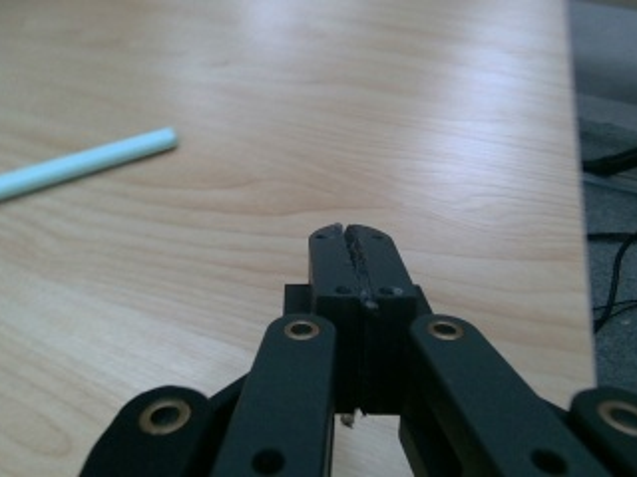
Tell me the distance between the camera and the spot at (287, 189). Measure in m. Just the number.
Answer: 0.204
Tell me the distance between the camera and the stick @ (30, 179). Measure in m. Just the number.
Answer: 0.194
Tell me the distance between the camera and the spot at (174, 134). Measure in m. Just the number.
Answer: 0.218
